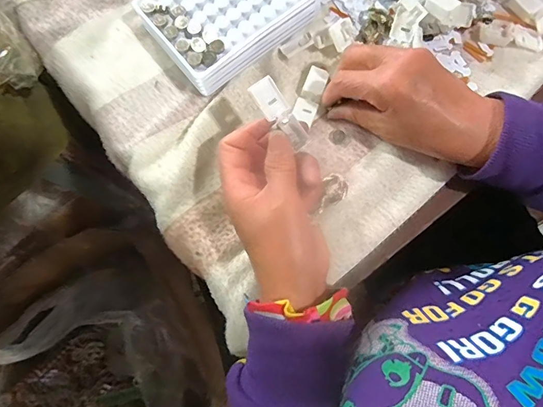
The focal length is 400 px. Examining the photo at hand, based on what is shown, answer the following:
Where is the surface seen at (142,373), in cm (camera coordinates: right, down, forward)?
(-20.9, 27.5, 69.1)

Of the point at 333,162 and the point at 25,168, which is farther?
the point at 25,168

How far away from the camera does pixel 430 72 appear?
0.272 metres

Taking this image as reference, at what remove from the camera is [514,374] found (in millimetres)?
217

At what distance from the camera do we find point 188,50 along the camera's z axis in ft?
1.023

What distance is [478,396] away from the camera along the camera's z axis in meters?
0.211

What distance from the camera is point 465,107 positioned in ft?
0.899

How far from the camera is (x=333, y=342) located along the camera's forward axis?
0.273m

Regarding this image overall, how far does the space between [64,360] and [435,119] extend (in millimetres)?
766

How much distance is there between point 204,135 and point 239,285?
0.395ft

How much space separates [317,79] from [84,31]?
0.209 meters

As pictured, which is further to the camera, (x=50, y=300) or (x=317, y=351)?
(x=50, y=300)

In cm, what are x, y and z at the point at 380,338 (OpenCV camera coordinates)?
(7.3, 9.0, 27.4)

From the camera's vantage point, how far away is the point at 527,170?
0.269m

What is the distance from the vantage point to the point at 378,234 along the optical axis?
0.312 meters

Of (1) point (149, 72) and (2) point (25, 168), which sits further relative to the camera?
(2) point (25, 168)

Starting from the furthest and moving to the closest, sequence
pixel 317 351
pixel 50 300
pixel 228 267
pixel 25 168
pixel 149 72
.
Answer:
1. pixel 50 300
2. pixel 25 168
3. pixel 149 72
4. pixel 228 267
5. pixel 317 351

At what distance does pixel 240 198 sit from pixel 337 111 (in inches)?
4.55

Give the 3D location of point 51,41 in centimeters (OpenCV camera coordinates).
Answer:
(-19.2, -14.2, 34.8)

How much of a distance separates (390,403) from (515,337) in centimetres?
8.4

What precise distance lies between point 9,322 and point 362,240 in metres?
0.709

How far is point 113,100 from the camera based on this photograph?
0.337m

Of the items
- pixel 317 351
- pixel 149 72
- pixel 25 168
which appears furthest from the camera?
pixel 25 168
